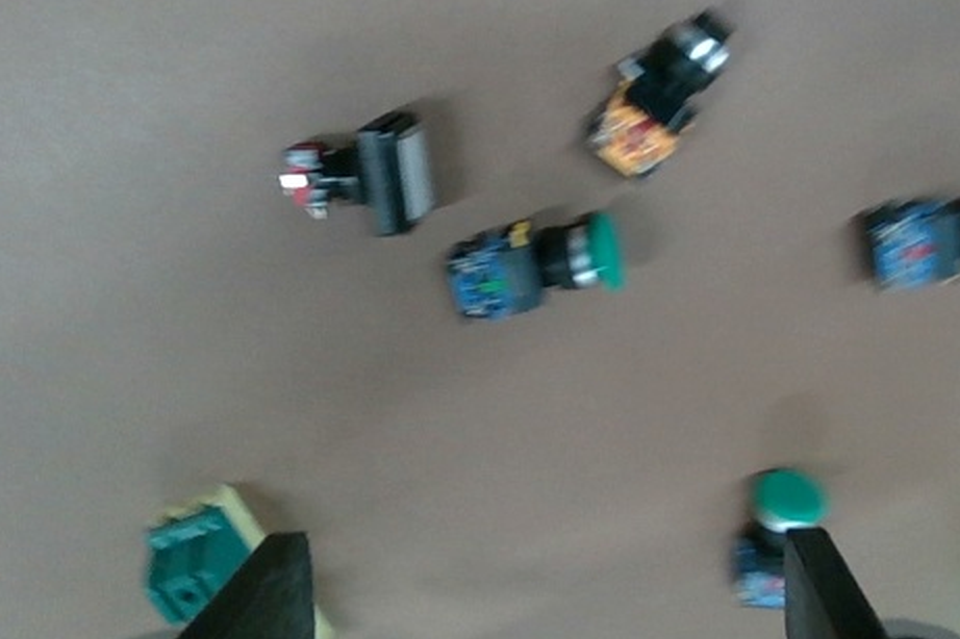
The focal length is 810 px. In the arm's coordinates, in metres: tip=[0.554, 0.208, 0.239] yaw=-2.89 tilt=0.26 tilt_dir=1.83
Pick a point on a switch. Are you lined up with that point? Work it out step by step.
Switch: at (192, 565)
Going straight down, the gripper lands at: (572, 190)
Gap right in the picture ≈ -0.199 m
Gap up in the picture ≈ -0.184 m
Picture right, in the arm's axes = (cos(yaw), sin(yaw)) = (cos(-2.89), sin(-2.89)) = (-0.969, -0.249)
Picture up, in the arm's axes = (-sin(yaw), cos(yaw)) = (0.249, -0.969)
Move = gap right × picture right + gap up × picture up = -0.199 × (-0.969, -0.249) + (-0.184) × (0.249, -0.969) = (0.147, 0.228) m
New position = tip + move = (0.554, 0.208) + (0.147, 0.228) = (0.701, 0.436) m
Length of the move = √(0.147² + 0.228²) = 0.271 m
Lined up (within 0.02 m)? 0.271 ≥ 0.02, so no
